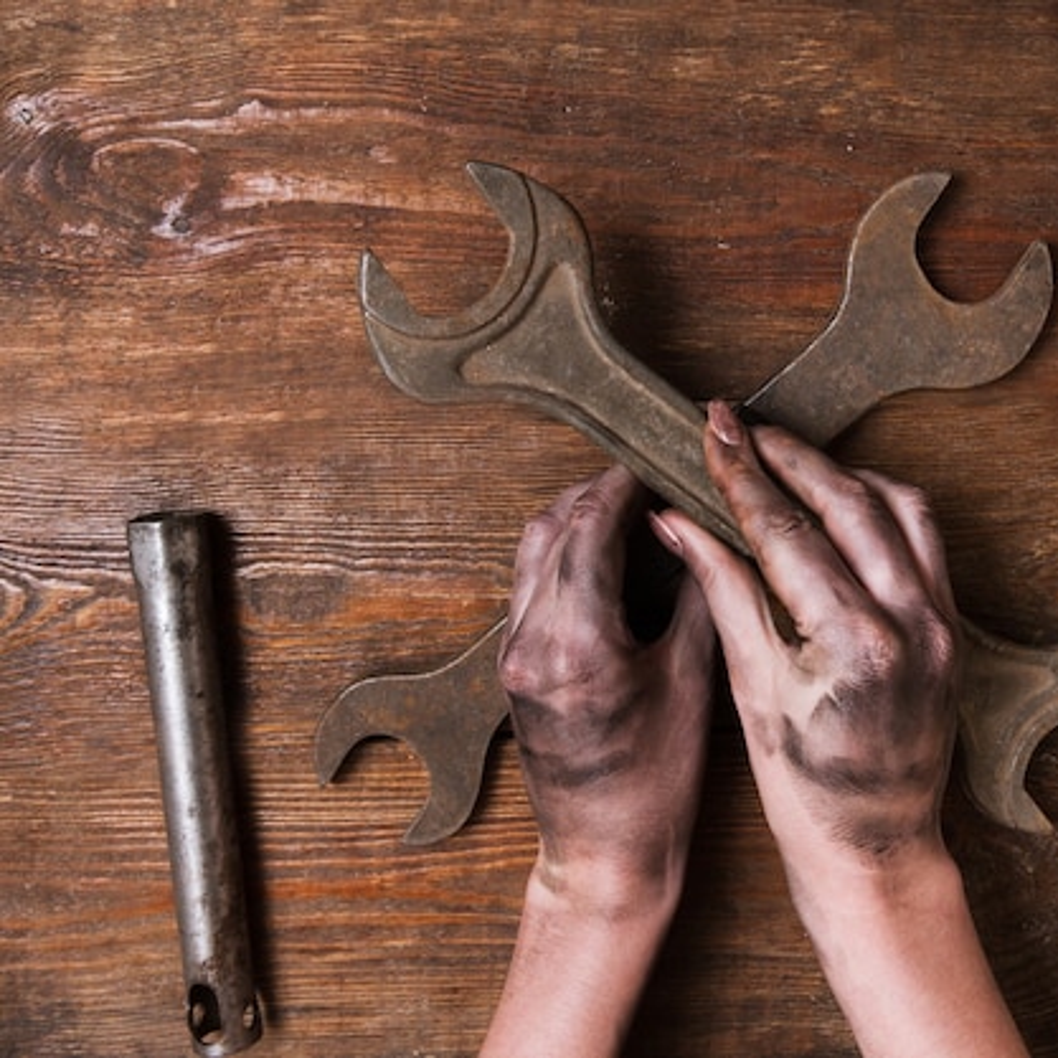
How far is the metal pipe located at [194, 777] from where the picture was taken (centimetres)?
It's 83.8 cm away.
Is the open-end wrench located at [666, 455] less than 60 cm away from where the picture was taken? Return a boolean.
false
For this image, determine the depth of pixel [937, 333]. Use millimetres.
Maybe 843 mm.
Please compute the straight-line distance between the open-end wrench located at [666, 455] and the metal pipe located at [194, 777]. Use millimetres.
Looks like 226 mm.
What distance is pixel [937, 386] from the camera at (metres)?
It's about 0.849 m away.
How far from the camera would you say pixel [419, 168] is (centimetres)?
84.3 cm, roughly.
